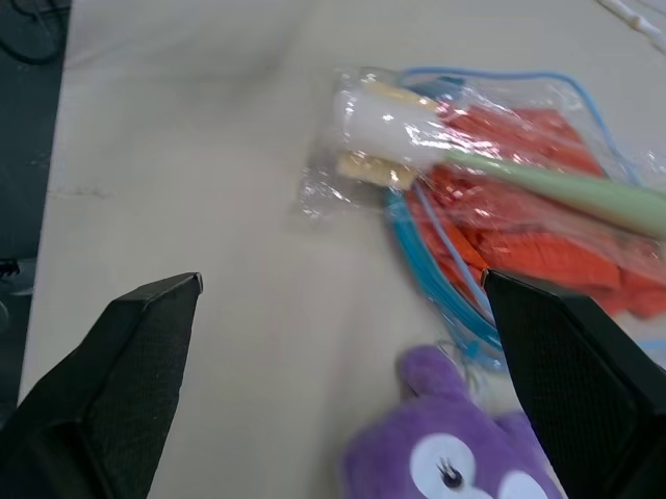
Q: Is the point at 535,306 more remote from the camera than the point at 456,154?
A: No
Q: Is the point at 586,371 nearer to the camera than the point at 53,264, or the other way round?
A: point at 586,371
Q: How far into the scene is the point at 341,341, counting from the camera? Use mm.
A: 228
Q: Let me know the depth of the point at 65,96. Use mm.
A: 336
